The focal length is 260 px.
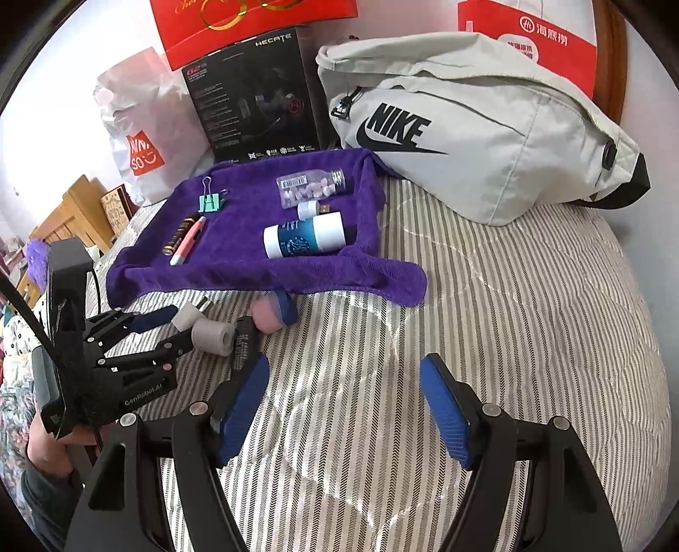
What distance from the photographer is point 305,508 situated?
0.425 ft

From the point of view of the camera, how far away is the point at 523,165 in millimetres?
173

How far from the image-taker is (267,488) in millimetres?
139

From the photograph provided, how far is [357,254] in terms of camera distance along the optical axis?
0.198 m

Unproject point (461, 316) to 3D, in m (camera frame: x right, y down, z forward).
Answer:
(0.097, 0.022, 0.201)

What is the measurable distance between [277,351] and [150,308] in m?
0.193

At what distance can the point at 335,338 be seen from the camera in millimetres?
206

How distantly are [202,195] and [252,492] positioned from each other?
379 mm

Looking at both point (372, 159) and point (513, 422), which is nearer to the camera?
point (513, 422)

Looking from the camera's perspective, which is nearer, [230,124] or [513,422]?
[513,422]

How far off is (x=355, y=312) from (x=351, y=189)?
0.170 metres

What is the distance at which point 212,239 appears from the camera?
0.301 meters

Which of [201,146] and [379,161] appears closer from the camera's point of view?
[379,161]

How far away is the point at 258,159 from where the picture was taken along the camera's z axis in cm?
41.3

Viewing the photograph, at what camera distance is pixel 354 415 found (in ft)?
0.551

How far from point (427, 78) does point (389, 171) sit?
0.136 meters

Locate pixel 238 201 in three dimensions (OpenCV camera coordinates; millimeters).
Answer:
(-155, -127, 342)
